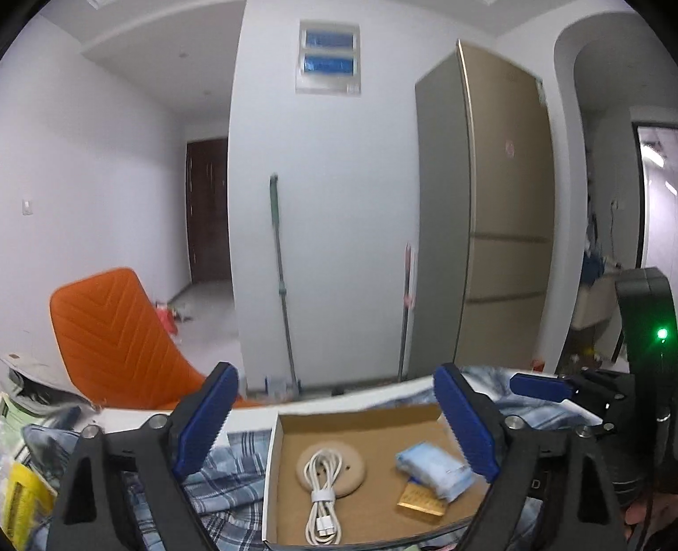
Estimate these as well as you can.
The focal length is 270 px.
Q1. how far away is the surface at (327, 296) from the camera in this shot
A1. about 1.38 metres

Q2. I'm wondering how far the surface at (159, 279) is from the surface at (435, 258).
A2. about 2.90 metres

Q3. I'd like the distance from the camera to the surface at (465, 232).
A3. about 0.95 metres

